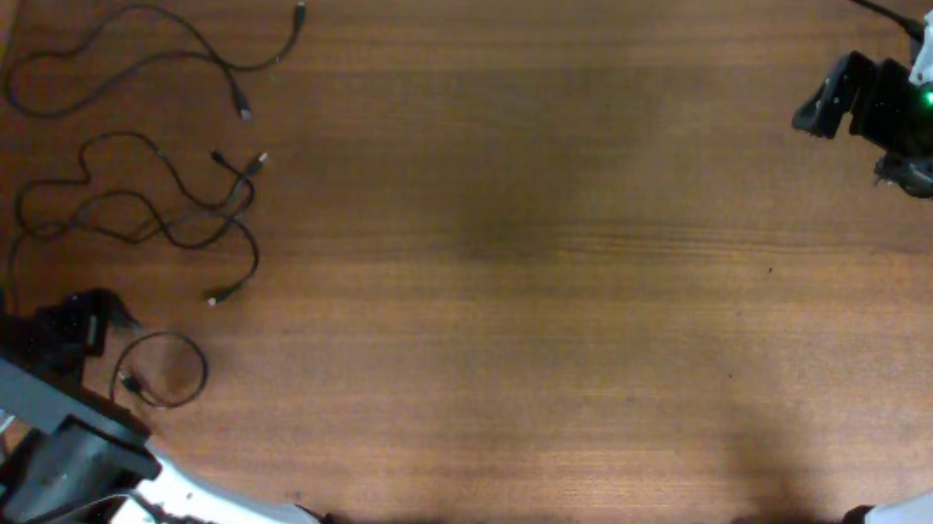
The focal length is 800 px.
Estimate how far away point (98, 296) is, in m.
0.81
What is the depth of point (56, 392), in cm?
49.1
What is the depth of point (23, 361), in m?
0.50
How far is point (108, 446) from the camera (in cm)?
50.5
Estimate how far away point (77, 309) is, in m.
0.78
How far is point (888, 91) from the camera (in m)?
0.60
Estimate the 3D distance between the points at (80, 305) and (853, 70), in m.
0.75
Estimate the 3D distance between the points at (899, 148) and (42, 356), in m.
0.77
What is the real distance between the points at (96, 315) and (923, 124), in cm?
77.0
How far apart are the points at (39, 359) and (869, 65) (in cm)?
77.0
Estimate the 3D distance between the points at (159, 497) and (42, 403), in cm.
10.6
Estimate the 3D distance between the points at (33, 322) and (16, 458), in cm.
29.0
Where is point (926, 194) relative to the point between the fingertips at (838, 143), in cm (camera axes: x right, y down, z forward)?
5.2, 4.7, -5.8
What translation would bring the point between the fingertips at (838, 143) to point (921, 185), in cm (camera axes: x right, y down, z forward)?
4.2, 4.1, -7.1
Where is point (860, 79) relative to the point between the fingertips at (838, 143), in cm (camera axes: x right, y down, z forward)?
-1.2, -4.2, -8.4
